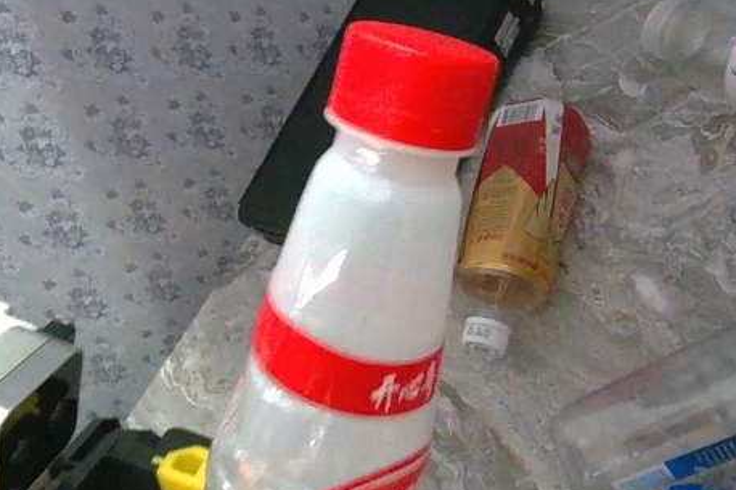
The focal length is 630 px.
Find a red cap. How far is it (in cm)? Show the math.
Pixel: (412, 85)
Endpoints: (336, 67), (489, 105)
Size in the image = √((489 − 336)² + (105 − 67)²) = 158 px
Actual size ≈ 3.0 cm
Depth = focal length × actual size / size in the image = 630 × 3.0 / 158 = 12.0 cm
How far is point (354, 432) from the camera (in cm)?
13.9
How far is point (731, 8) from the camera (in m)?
0.390
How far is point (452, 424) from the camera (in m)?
0.449
